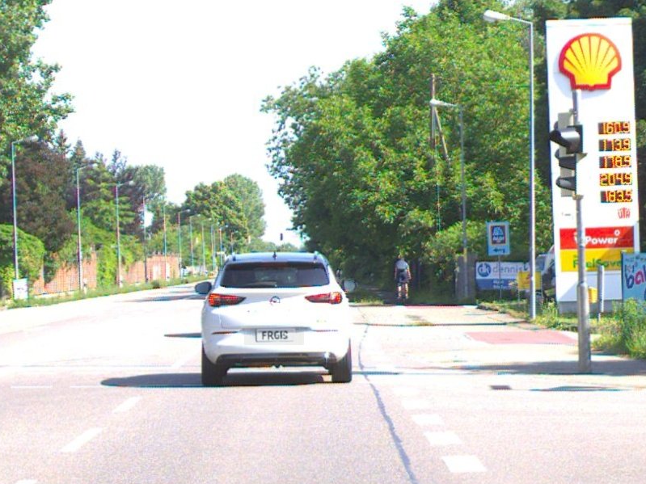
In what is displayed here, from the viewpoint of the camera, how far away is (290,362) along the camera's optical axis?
3263 cm

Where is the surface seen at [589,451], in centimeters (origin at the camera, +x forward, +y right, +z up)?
(2126, 205, -160)

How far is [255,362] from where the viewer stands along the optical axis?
3254cm

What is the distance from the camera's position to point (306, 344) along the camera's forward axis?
3241cm

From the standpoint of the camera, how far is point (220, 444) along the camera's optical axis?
22833mm

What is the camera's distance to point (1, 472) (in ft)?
66.5

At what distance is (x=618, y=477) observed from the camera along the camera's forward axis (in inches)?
741

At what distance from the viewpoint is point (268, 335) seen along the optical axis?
32473mm

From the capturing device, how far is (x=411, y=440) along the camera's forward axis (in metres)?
23.2

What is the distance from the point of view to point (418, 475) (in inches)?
771
